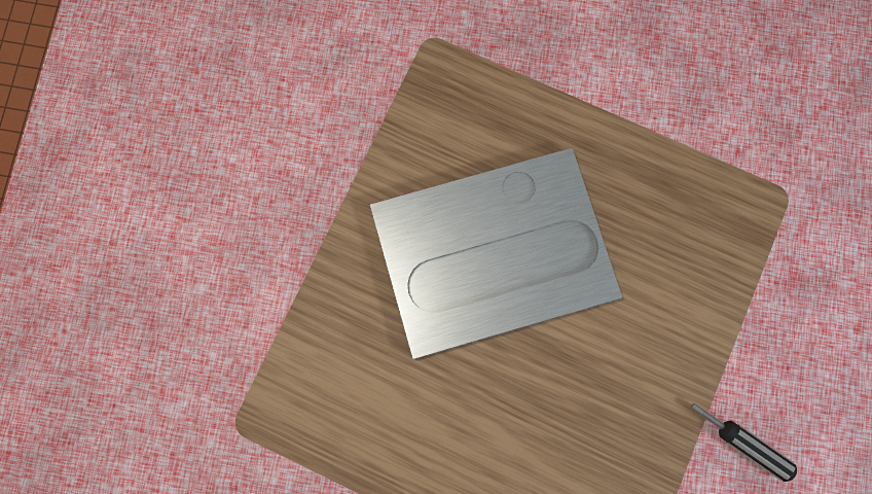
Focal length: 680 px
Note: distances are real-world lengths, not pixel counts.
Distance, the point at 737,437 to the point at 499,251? roughly 271 mm
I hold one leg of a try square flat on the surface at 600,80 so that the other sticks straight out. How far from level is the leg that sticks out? roughly 90 deg
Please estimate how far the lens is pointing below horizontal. roughly 80 deg
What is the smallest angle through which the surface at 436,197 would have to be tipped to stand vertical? roughly 90 deg
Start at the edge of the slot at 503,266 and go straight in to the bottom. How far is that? roughly 7 mm
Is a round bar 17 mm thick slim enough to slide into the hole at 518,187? yes
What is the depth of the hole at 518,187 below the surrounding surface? roughly 3 mm
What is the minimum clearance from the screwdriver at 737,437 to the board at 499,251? roughly 115 mm
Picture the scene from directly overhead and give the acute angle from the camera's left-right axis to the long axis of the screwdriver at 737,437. roughly 35 deg
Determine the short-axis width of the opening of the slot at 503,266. roughly 51 mm
